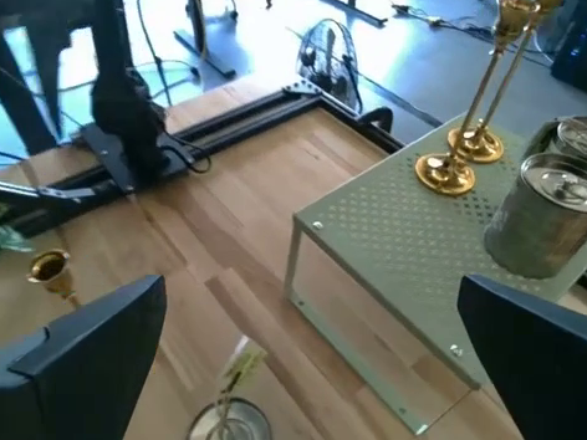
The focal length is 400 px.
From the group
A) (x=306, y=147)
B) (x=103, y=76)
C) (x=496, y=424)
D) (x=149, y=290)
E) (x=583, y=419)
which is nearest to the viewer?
(x=583, y=419)

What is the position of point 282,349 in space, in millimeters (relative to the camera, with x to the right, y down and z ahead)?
(-13, 157, 486)

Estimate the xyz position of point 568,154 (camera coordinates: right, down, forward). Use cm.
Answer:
(24.8, -5.9, 36.6)

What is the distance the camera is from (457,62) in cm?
277.8

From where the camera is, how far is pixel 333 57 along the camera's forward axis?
1991mm

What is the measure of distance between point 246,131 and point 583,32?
2.754 metres

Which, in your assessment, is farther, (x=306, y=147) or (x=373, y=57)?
(x=373, y=57)

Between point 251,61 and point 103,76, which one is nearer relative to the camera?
point 103,76

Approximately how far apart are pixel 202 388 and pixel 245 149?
42.3cm

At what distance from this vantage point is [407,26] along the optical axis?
3.141m

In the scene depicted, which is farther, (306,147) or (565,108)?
(565,108)

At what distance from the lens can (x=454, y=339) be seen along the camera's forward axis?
0.338m

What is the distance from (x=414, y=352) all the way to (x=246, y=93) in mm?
592

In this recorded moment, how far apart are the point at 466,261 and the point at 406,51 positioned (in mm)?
2830

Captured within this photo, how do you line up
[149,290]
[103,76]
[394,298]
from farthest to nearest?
1. [103,76]
2. [394,298]
3. [149,290]

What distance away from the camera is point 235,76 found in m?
2.581

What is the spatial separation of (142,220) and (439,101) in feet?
7.404

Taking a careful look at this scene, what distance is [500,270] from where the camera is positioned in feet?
1.277

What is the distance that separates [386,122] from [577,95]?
7.869 feet

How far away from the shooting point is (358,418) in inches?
17.24

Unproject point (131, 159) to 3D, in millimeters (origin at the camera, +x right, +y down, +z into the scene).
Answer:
(-263, -98, 645)

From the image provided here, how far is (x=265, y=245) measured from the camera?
1.935 ft

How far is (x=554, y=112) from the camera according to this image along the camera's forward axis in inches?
93.23
